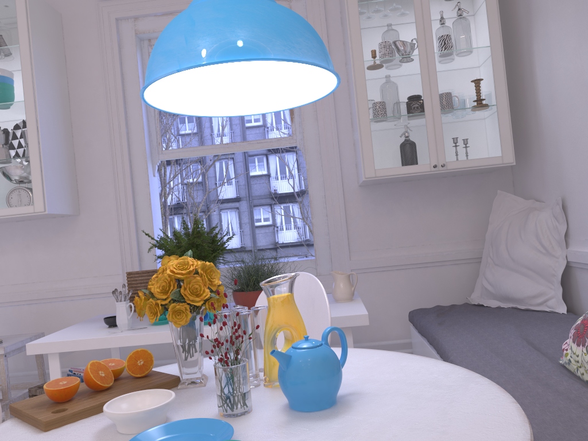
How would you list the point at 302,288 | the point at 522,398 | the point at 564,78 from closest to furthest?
1. the point at 522,398
2. the point at 302,288
3. the point at 564,78

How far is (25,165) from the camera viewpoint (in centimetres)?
290

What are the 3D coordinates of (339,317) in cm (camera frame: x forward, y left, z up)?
(217, -19, -41)

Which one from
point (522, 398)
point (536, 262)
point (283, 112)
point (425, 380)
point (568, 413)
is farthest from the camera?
point (283, 112)

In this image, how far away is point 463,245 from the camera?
10.3 ft

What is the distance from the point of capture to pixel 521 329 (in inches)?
85.5

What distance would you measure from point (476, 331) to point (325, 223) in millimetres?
1247

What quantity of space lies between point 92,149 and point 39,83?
50 cm

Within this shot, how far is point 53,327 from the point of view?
129 inches

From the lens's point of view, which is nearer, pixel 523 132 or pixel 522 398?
pixel 522 398

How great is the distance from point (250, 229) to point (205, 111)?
492 centimetres

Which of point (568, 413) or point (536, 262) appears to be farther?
point (536, 262)

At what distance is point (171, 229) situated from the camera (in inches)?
262

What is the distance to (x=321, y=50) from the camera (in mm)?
1335

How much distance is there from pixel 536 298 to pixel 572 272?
21cm

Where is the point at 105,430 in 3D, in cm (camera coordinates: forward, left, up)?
(106, 39, -44)

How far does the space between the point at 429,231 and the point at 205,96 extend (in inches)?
75.4

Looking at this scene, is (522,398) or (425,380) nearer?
(425,380)

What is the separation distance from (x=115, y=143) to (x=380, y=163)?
1.70 m

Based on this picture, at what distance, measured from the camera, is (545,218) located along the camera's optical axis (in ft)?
8.63

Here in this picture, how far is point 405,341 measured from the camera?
3.09 meters

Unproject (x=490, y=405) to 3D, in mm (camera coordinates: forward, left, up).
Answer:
(990, -381, -360)

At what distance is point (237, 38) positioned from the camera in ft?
3.96
